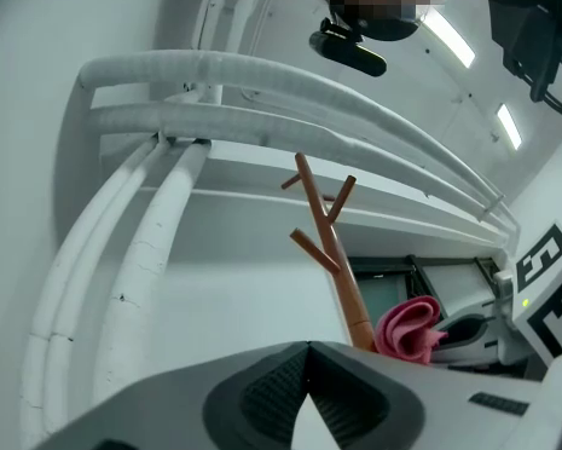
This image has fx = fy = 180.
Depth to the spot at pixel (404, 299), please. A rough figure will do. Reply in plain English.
The z-distance from the camera to the spot at pixel (404, 299) is 1087 millimetres.

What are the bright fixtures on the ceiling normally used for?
Lighting the room

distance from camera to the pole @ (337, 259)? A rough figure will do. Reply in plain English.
The camera sees the pole @ (337, 259) at a depth of 262 millimetres.

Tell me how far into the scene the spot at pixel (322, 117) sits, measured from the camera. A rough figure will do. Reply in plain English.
The range from the camera to the spot at pixel (322, 117) is 1568 millimetres.

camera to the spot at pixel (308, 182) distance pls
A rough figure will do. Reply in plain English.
The estimated depth of the spot at pixel (308, 182) from the camera is 421 millimetres.

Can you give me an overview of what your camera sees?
I'm looking up at a pale room with thick white pipes running along the wall and lit panels on the ceiling. A brown wooden stand with short pegs rises near the middle, with a crumpled pink cloth beside its base. Part of a dark gripper shows at the bottom, and there are black-and-white marker patterns on the right.

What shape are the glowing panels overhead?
Long, narrow rectangles

